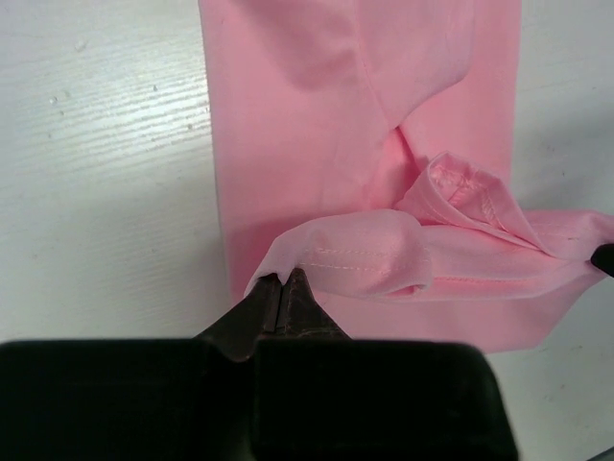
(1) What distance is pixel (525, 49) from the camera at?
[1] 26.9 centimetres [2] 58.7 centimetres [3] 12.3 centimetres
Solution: 1
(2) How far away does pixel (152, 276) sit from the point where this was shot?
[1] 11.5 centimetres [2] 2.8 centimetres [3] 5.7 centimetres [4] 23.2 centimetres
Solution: 4
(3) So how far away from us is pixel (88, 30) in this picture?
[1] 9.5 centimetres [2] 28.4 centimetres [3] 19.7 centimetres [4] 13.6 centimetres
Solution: 3
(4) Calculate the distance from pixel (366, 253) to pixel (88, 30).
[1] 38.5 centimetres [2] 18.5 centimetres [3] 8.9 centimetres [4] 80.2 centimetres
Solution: 2
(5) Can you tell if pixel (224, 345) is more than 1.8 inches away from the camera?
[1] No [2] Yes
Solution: 2
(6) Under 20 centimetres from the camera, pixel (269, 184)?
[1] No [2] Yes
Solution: 1
